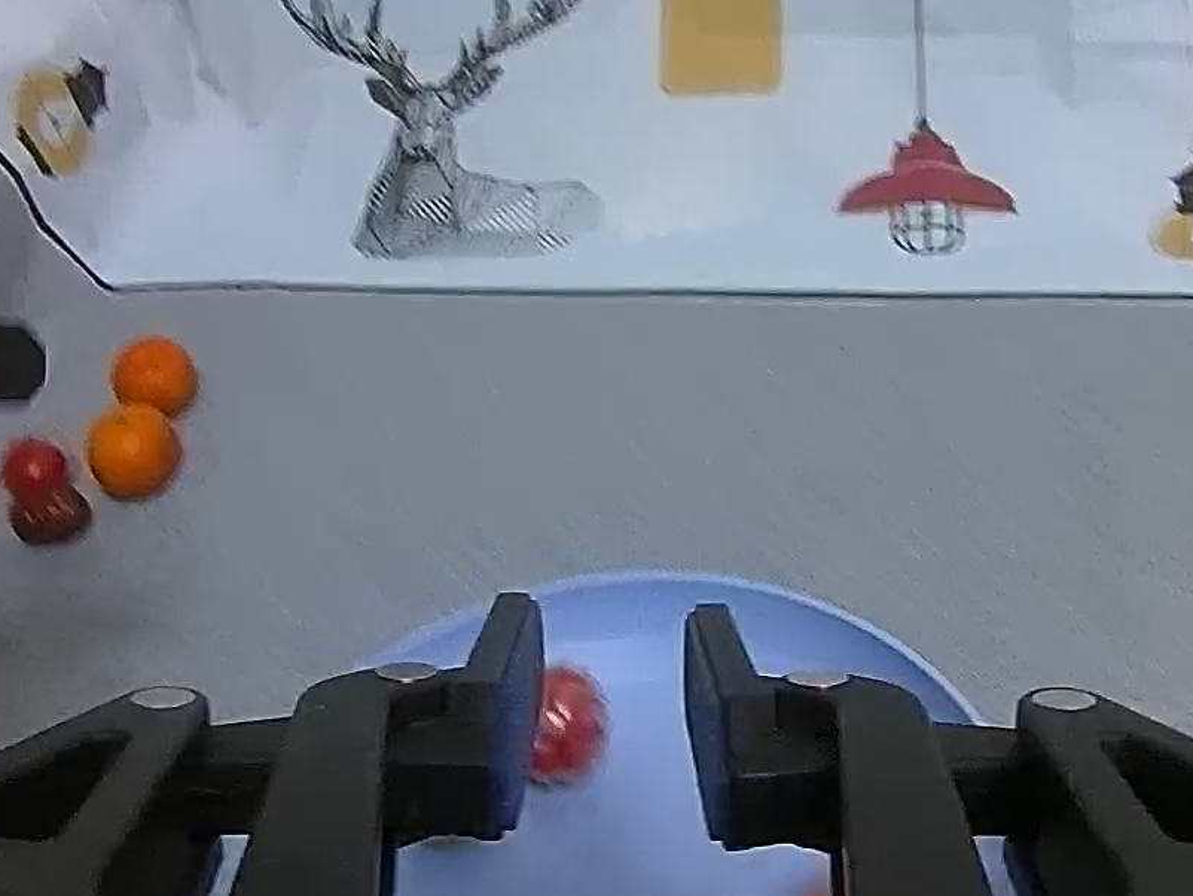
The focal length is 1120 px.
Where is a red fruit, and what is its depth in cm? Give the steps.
Position in the image: (570, 736)
Edges: (562, 782), (581, 670)
Span in the image = √((581 − 562)² + (782 − 670)²) = 114 px
Physical span ≈ 3.1 cm
Depth = focal length × physical span / span in the image = 1120 × 3.1 / 114 = 30.5 cm
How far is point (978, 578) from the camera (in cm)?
33.1
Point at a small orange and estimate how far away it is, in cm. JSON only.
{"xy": [133, 447], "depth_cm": 39.8}
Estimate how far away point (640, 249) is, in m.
0.503
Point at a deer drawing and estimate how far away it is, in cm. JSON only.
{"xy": [430, 204], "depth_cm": 54.6}
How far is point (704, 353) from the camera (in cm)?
44.0
